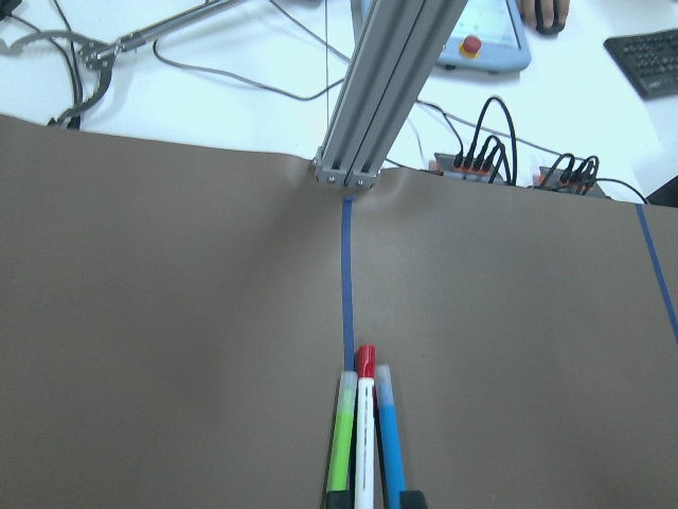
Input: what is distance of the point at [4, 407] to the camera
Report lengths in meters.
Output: Approximately 0.376 m.
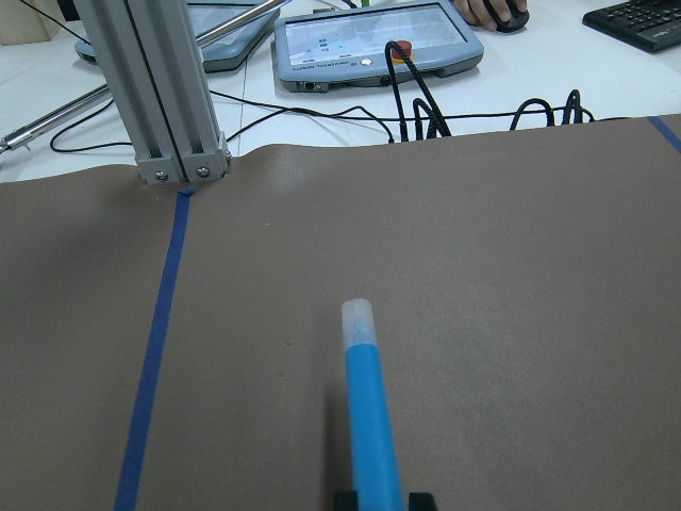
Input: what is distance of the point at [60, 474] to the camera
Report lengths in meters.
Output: Approximately 0.240 m.
